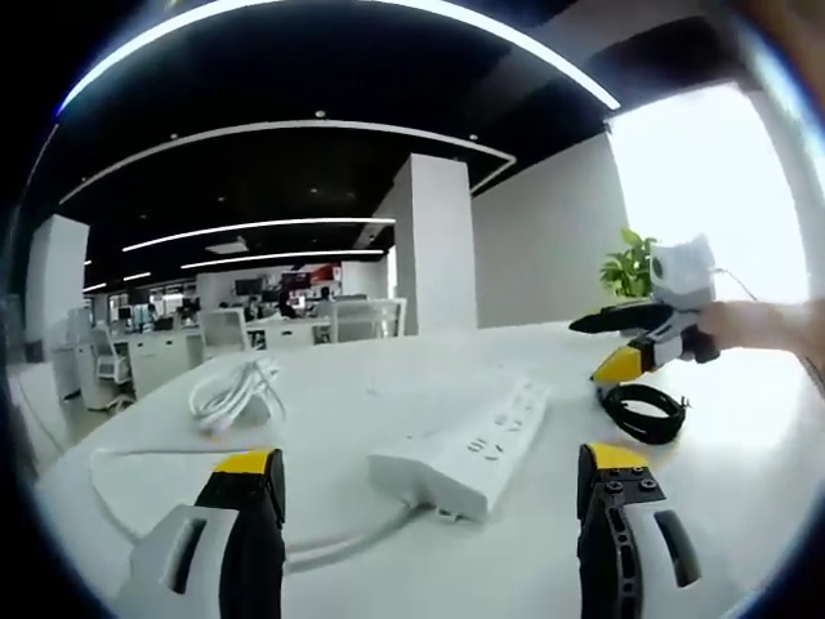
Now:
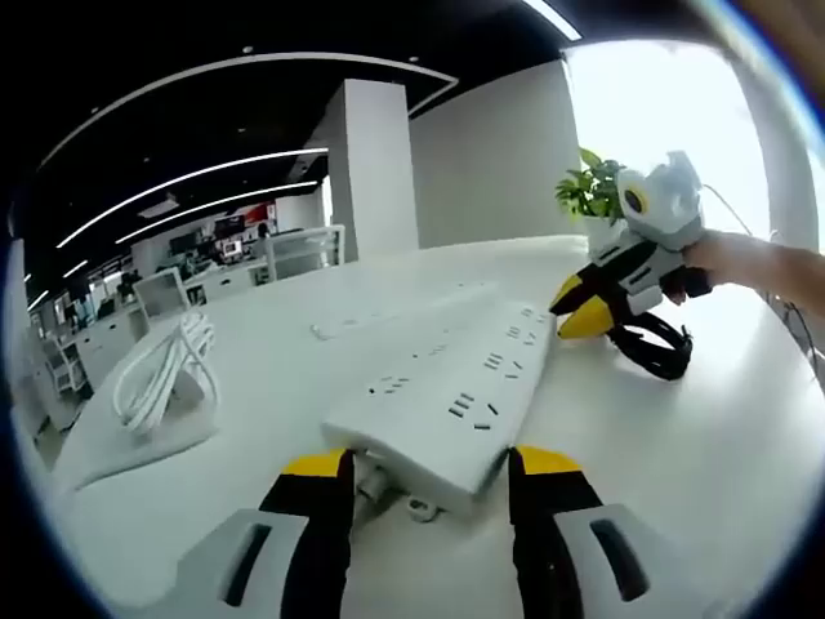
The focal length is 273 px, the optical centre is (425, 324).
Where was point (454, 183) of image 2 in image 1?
[513, 263]
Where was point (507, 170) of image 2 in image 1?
[562, 251]
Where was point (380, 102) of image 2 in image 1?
[444, 178]
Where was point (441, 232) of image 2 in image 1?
[499, 312]
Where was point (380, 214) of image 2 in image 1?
[441, 291]
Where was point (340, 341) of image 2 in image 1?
[389, 400]
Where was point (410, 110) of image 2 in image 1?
[472, 188]
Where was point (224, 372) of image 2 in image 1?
[288, 406]
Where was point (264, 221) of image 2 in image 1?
[329, 282]
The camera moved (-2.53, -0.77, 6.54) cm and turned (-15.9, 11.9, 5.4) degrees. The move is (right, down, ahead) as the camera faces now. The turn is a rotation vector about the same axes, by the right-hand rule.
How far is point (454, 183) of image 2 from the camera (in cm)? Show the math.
Same point in image 1: (513, 263)
Lens distortion: too large to triangulate
Depth: about 278.6 cm
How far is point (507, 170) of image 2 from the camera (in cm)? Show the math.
Same point in image 1: (562, 251)
Lens distortion: too large to triangulate
Depth: about 224.3 cm
